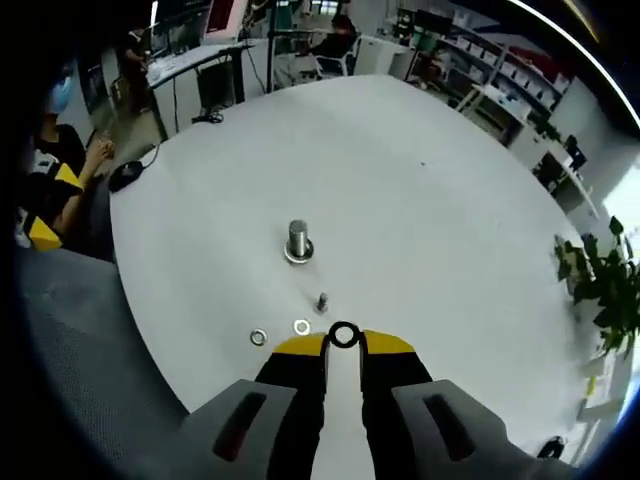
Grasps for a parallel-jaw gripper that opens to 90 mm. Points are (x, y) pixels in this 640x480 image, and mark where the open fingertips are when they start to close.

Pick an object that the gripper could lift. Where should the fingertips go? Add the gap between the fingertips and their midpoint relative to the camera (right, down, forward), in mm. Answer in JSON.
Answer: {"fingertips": [[280, 243], [315, 242]], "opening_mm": 40, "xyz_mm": [-43, 5, 234]}

